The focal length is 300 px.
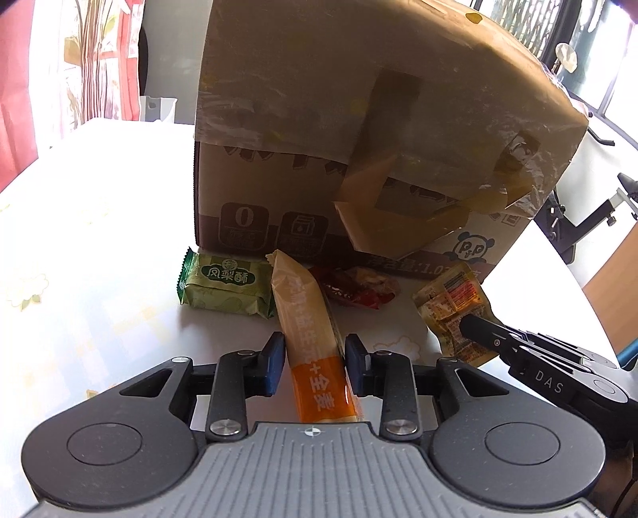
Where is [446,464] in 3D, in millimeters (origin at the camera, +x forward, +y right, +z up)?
(46, 27, -39)

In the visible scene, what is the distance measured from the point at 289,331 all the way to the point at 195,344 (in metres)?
0.08

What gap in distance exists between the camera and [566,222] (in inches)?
39.93

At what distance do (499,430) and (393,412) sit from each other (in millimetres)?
28

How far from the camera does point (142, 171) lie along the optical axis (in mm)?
293

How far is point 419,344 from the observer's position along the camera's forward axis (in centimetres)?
22.3

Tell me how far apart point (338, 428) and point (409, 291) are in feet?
0.71

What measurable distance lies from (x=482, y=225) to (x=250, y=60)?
21.8 centimetres

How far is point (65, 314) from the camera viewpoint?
0.16m

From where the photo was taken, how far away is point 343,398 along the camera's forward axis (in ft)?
0.41

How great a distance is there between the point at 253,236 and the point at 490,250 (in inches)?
8.55

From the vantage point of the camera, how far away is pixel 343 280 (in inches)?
9.04

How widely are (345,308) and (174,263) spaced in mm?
141

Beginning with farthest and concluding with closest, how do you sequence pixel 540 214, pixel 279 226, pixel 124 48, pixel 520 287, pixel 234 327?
pixel 540 214 → pixel 124 48 → pixel 520 287 → pixel 279 226 → pixel 234 327

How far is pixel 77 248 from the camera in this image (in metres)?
0.20

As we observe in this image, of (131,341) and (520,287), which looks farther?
(520,287)

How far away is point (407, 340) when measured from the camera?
22.3 centimetres

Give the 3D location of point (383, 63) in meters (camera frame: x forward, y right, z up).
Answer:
(0.132, 0.038, 0.113)

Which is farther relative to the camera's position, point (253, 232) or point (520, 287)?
point (520, 287)

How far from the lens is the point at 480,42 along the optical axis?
0.11 meters

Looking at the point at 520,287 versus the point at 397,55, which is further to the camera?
the point at 520,287

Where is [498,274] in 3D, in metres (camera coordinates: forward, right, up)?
(0.324, 0.232, -0.006)

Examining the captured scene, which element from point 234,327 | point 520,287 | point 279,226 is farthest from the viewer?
point 520,287
